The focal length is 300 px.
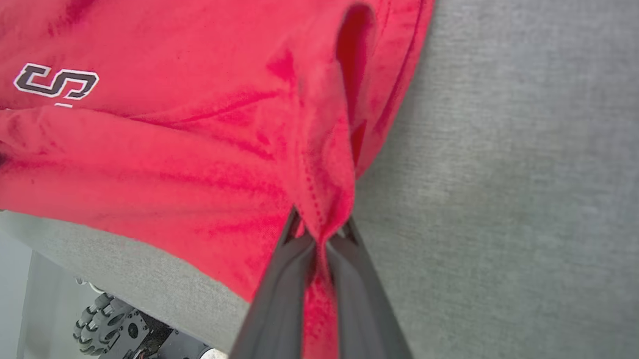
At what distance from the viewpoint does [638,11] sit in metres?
0.10

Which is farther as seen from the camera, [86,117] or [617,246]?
[86,117]

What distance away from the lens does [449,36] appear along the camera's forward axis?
122 millimetres

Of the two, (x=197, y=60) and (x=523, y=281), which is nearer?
(x=523, y=281)

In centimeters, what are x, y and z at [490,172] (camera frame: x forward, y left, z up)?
(11.8, -6.7, 0.3)

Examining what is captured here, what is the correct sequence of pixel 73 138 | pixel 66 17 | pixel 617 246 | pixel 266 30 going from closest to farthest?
pixel 617 246
pixel 266 30
pixel 73 138
pixel 66 17

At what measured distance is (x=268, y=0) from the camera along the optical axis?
15.3 cm

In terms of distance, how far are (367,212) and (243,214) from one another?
61 millimetres

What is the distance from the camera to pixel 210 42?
0.17 metres

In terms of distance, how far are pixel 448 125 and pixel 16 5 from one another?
0.35 meters

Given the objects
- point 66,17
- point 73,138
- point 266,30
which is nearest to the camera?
point 266,30

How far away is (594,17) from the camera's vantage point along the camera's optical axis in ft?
0.34

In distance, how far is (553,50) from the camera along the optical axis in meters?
0.11

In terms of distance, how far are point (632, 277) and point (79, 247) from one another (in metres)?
0.32

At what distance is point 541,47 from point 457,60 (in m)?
0.03

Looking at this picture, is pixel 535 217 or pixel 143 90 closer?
pixel 535 217

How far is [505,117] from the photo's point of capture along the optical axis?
0.379ft

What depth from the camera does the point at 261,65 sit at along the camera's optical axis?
0.480 feet

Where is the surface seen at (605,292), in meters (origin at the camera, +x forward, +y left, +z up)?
(0.105, -0.104, -0.041)

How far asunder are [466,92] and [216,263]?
0.15m

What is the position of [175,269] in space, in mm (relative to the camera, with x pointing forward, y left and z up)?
(182, 89, -56)

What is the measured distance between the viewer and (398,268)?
131 millimetres

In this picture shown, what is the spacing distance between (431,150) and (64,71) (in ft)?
0.85
